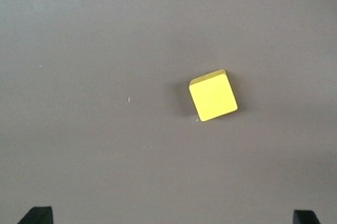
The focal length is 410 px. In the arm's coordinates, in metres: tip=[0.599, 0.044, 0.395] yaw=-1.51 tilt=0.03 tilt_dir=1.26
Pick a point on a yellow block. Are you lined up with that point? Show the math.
Yellow block: pixel (212, 98)
Spot straight below the gripper: (200, 91)
Offset right in the image: about 0.015 m
Offset up in the image: about -0.010 m
Image right, in the arm's axes = (cos(yaw), sin(yaw)) = (cos(-1.51), sin(-1.51)) = (0.061, -0.998)
Image up, in the arm's axes = (-sin(yaw), cos(yaw)) = (0.998, 0.061)
Move = offset right * image right + offset up * image up = 0.015 * (0.061, -0.998) + (-0.010) * (0.998, 0.061) = (-0.009, -0.016) m
New position = tip + move = (0.599, 0.044) + (-0.009, -0.016) = (0.590, 0.028) m
Distance to move = sqrt((-0.009)^2 + (-0.016)^2) = 0.018 m
Lined up (within 0.02 m)? 0.018 < 0.02, so yes
